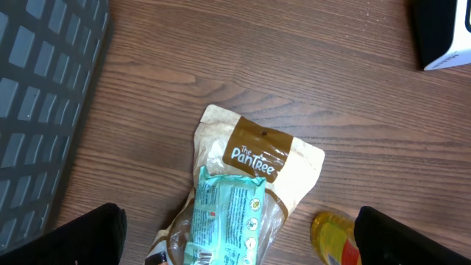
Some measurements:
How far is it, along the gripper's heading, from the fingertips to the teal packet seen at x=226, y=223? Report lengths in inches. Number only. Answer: 4.2
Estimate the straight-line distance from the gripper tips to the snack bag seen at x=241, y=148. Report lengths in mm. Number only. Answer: 177
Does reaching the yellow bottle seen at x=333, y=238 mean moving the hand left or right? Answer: right
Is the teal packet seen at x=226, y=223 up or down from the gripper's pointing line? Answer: down
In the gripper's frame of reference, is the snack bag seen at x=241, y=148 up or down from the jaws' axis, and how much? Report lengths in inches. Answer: down by 2.5
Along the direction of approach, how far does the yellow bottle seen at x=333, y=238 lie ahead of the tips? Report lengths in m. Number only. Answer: 0.107
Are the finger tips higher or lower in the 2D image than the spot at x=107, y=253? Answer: higher
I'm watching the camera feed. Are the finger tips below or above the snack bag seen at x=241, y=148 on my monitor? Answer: below
